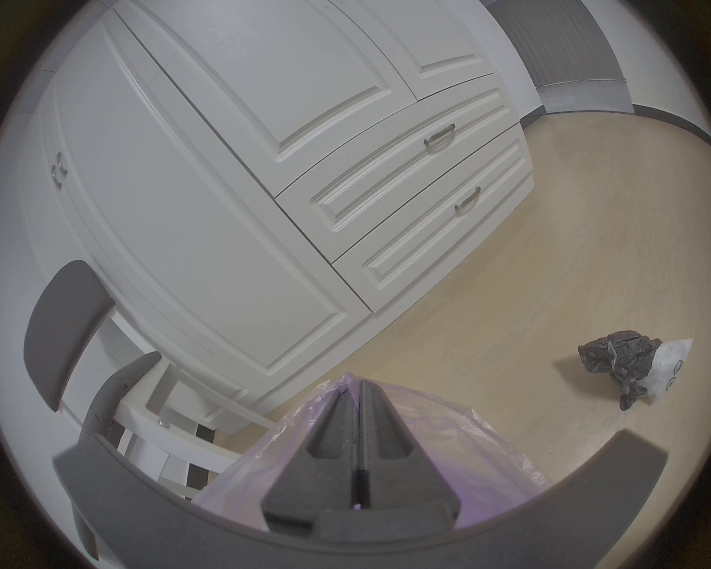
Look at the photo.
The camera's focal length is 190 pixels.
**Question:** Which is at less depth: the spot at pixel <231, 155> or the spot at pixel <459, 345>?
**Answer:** The spot at pixel <231, 155>.

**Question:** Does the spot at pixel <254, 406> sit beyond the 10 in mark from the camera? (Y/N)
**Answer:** Y.

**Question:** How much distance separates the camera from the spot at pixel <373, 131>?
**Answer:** Approximately 12.9 in.

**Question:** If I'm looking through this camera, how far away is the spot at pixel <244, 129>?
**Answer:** Approximately 10.5 in.

